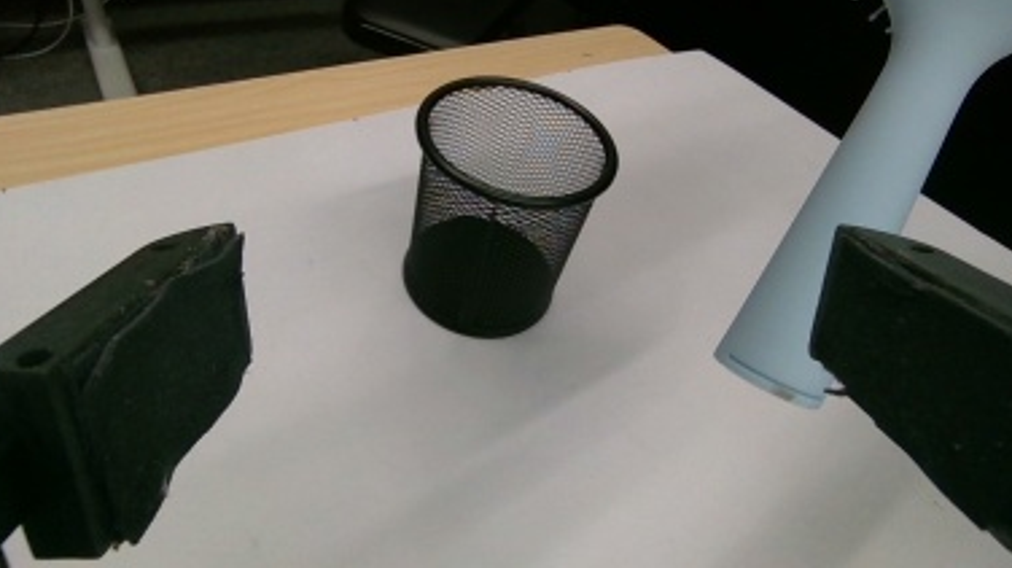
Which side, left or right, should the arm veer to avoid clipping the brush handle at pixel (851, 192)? left
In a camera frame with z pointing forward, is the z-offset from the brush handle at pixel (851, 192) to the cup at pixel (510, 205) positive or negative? positive
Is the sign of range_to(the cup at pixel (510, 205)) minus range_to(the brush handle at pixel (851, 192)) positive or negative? positive
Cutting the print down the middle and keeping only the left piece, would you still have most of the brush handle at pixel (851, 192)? no
